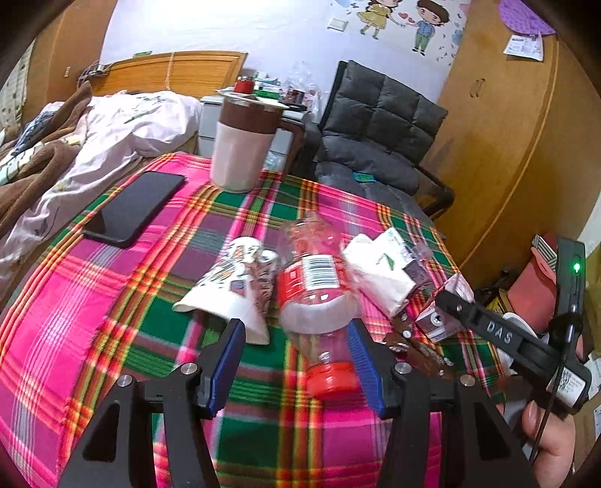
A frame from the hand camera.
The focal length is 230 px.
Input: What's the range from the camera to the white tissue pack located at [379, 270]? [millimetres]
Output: The camera is 206 millimeters from the white tissue pack located at [379, 270].
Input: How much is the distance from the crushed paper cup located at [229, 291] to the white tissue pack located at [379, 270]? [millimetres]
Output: Approximately 136 millimeters.
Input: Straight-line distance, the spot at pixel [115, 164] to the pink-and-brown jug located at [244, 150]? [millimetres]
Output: roughly 487 millimeters
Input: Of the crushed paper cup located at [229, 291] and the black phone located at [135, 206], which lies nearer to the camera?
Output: The crushed paper cup is the nearer one.
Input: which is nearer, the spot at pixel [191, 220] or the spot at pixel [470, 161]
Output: The spot at pixel [191, 220], by the look of it.
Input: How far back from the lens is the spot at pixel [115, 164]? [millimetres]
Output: It's about 446 millimeters away.
